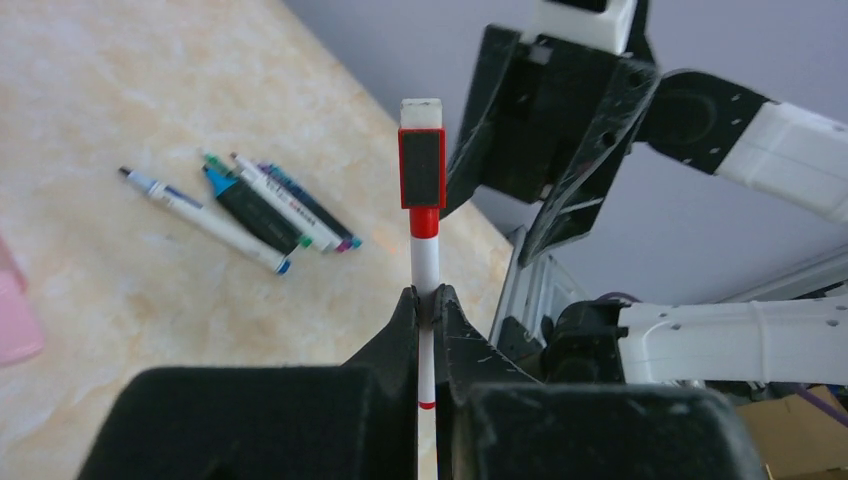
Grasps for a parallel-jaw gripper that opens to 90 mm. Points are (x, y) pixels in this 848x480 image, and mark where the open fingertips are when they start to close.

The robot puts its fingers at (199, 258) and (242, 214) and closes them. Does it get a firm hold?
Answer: No

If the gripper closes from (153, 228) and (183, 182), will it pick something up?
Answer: Yes

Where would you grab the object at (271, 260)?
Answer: [[195, 240], [216, 212]]

